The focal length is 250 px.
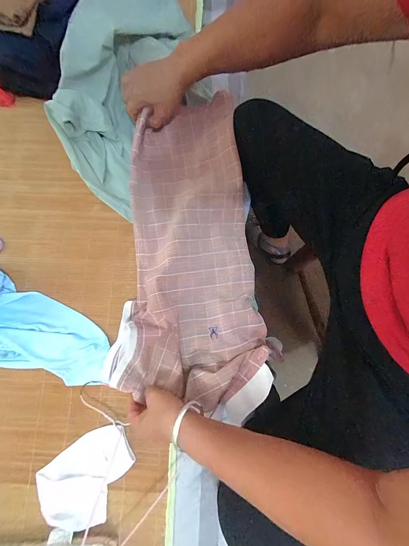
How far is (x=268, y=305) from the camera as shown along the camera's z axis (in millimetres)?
835

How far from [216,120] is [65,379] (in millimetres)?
574

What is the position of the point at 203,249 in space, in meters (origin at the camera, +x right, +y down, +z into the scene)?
(-0.003, -0.045, 0.471)

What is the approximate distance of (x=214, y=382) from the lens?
399mm

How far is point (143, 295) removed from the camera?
45.4 cm

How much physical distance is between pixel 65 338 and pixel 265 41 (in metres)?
1.270

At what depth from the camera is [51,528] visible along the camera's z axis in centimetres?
40.8

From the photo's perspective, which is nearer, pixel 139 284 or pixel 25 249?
pixel 139 284

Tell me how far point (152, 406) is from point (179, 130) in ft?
1.701

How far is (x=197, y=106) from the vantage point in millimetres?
511

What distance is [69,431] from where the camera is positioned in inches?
17.54

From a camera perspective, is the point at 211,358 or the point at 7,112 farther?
the point at 7,112

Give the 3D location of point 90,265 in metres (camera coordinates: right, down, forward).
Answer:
(-0.233, -0.014, 0.501)

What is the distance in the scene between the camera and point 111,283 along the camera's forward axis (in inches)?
19.42

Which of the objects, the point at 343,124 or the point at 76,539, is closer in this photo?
the point at 76,539

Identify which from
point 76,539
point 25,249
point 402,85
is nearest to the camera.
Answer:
point 76,539

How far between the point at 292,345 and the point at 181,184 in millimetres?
610

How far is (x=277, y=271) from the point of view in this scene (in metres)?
0.823

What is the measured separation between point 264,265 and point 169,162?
0.463m

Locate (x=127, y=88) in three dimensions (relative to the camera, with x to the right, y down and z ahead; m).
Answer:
(-0.141, -0.334, 0.447)

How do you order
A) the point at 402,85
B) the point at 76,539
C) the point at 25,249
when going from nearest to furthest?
the point at 76,539
the point at 25,249
the point at 402,85

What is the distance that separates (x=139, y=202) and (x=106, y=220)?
8.4cm

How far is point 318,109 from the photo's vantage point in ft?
3.168
